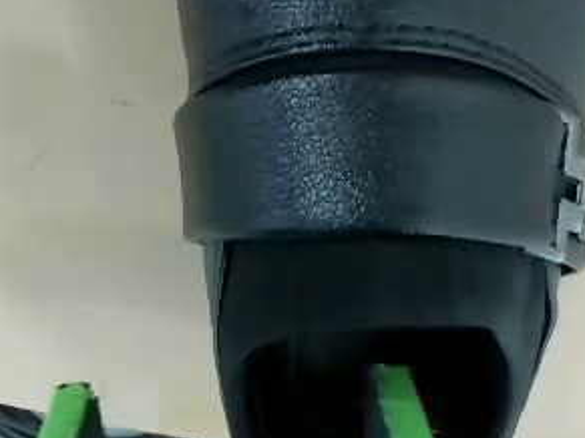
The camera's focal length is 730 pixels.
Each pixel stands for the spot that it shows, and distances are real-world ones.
(1) I'd like to know the distance between the spot at pixel (545, 424) and the spot at pixel (230, 236).
Solution: around 21.2 centimeters
(2) Can you tell how far the spot at pixel (230, 236) is from the camera?
Solution: around 11.7 centimeters
(3) How far is the spot at pixel (242, 105) from where the picture was taken?
Solution: around 11.1 centimeters
(4) Which is the closer of the two, the spot at pixel (167, 428) or the spot at pixel (523, 318)?
Solution: the spot at pixel (523, 318)
(5) I need to know if the spot at pixel (545, 424) is closer than 60 centimeters to the camera.
Solution: yes
(6) If you stretched a string from the spot at pixel (543, 61) straight to the spot at pixel (167, 428), how long would it be?
Solution: around 22.6 centimeters
